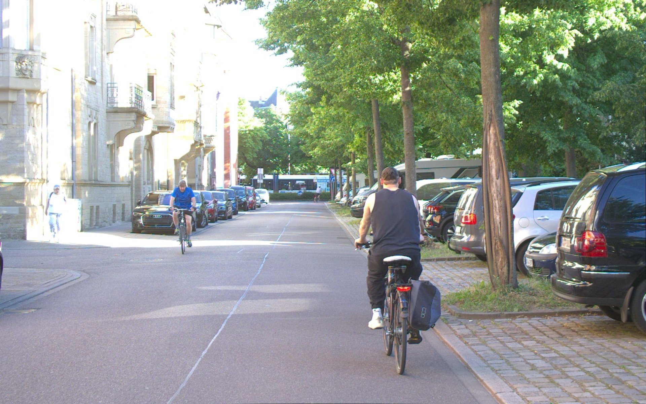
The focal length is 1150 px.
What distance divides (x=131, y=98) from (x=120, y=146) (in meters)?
3.72

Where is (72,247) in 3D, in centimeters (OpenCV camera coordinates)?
(-656, 131, 3044)

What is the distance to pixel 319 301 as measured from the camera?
52.3ft

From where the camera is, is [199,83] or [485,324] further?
[199,83]

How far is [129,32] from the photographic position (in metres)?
44.3

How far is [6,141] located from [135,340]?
889 inches

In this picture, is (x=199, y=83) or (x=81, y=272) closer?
(x=81, y=272)

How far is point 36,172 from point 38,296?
54.9ft

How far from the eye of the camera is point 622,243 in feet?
36.8

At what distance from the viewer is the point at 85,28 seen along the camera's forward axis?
39335 millimetres

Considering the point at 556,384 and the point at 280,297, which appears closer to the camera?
the point at 556,384

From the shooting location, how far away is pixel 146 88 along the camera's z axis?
5313cm

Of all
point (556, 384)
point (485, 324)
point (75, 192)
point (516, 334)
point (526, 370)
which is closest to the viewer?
point (556, 384)

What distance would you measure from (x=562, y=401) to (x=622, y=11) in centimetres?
2569

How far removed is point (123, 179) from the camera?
45.6 m

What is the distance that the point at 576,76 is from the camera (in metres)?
33.1

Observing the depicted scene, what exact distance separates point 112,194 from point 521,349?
3344 centimetres

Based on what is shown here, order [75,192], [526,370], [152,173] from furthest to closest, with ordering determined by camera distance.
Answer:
[152,173] → [75,192] → [526,370]

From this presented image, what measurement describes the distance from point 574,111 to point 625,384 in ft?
88.7

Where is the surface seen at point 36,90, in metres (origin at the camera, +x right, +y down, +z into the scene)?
(-8.13, -3.06, 32.97)

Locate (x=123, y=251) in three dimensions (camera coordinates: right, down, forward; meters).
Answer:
(-4.88, 1.32, 28.53)

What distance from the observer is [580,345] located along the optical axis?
1110 cm

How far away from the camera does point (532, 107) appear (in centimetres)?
3417
